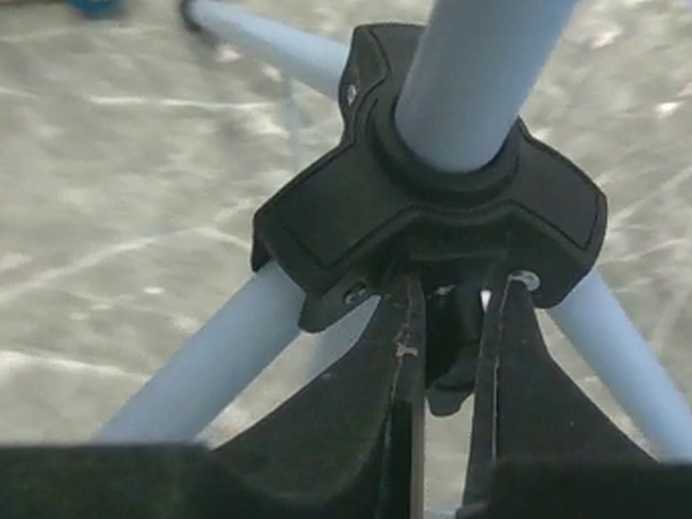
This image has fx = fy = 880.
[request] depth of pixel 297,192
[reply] Somewhere near 14.3 cm.
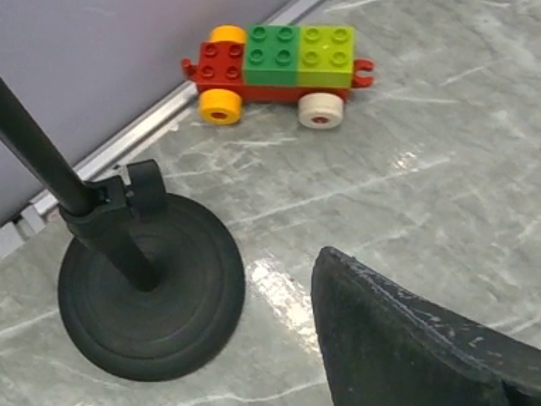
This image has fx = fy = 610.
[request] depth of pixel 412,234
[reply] Somewhere near 38.2 cm.
